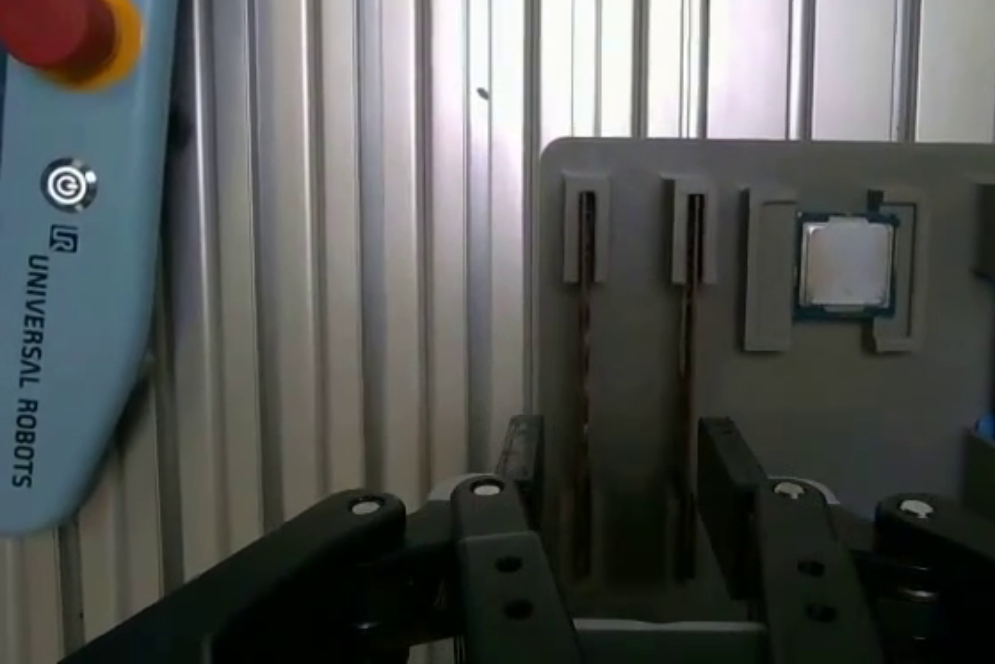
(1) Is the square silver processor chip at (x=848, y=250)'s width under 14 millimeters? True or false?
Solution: false
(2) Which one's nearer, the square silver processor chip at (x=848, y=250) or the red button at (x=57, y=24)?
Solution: the red button
